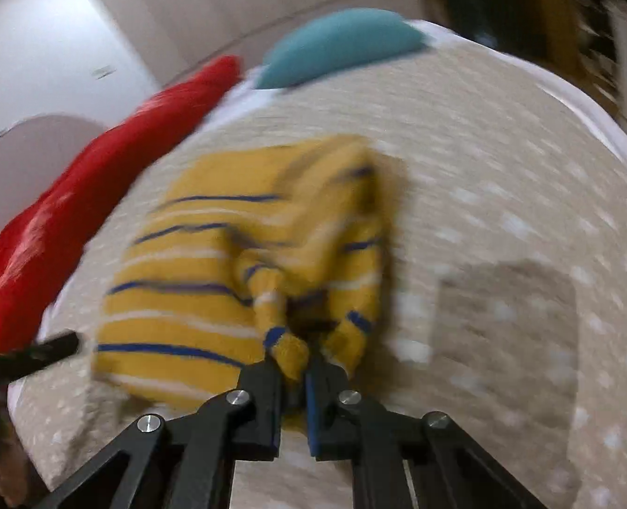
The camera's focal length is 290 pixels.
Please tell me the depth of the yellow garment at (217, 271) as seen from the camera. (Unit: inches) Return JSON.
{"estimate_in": 6.1}
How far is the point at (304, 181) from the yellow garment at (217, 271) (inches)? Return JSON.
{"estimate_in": 3.5}
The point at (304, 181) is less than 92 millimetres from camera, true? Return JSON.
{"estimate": false}
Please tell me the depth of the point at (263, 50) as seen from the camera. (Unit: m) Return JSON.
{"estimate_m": 1.710}
